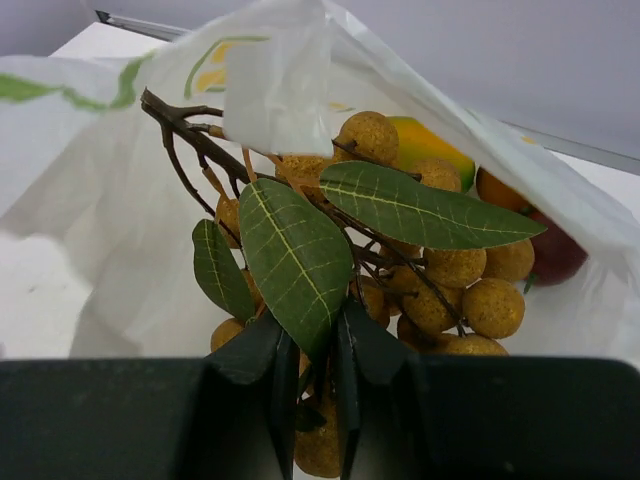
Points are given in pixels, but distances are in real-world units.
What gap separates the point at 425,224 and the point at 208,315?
262 millimetres

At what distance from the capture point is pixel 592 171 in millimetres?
394

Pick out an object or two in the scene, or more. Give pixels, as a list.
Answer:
- bag (110, 200)
- mango (431, 144)
- orange ball (498, 189)
- maroon ball (552, 255)

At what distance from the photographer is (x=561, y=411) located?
3.0 centimetres

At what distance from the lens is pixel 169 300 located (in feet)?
1.153

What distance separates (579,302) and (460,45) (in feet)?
0.926

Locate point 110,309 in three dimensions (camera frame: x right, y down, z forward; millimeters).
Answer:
(-184, 63, 349)

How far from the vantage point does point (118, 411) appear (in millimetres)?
31

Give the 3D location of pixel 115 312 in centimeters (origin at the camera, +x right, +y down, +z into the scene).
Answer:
(-17.8, 6.6, 34.7)

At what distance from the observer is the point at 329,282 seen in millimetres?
105

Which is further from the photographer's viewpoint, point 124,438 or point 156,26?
point 156,26

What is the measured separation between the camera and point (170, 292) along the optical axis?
356 mm

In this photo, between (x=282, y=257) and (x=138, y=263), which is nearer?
(x=282, y=257)

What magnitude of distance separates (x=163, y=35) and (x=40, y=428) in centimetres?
67.7

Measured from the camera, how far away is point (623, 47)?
0.347 meters

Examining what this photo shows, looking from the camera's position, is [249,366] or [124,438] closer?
[124,438]

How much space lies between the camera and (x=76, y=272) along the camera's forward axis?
37.1cm

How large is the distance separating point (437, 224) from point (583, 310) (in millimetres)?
279
